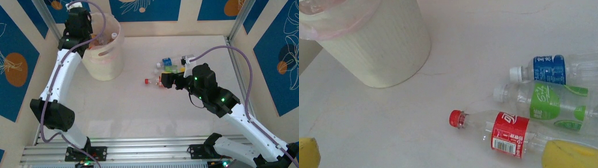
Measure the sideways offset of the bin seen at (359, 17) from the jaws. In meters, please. left 0.120 metres
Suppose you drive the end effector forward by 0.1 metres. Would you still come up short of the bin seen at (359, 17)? yes
